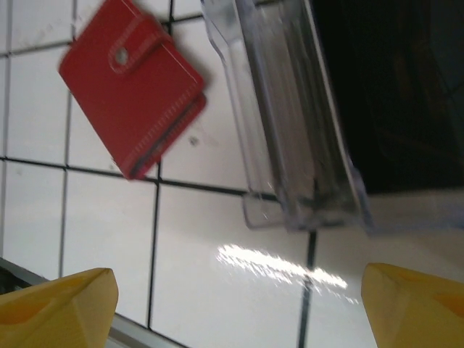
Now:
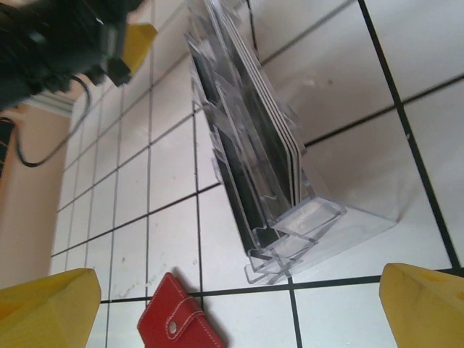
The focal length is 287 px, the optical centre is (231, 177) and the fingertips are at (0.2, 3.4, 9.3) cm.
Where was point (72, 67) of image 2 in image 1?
out of view
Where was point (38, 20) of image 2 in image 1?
out of view
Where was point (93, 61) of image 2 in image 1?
out of view
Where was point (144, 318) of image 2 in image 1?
[73, 52]
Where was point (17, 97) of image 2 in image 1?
out of view
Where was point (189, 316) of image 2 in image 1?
[149, 40]
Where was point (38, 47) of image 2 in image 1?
out of view
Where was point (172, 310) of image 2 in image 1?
[122, 34]
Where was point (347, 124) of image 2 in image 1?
out of view
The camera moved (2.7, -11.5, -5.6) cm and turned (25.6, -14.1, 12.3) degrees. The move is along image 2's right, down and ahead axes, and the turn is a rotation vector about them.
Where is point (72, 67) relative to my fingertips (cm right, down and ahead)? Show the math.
Match in image 1: out of view, so can't triangulate
Depth by eye: about 22.1 cm
Right of the camera: about -12.4 cm
Down from the camera: about -8.5 cm
From the fingertips = (right, down, depth) - fingertips = (-12.4, -8.5, 22.1) - (0.2, 3.4, 9.3) = (-12.6, -11.9, 12.8) cm
Between the fingers? no
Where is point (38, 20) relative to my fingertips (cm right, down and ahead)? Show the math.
Match in image 1: out of view, so can't triangulate
Depth by eye: about 19.8 cm
Right of the camera: about -13.5 cm
Down from the camera: about -10.9 cm
From the fingertips = (right, down, depth) - fingertips = (-13.5, -10.9, 19.8) - (0.2, 3.4, 9.3) = (-13.7, -14.3, 10.5) cm
Between the fingers? no
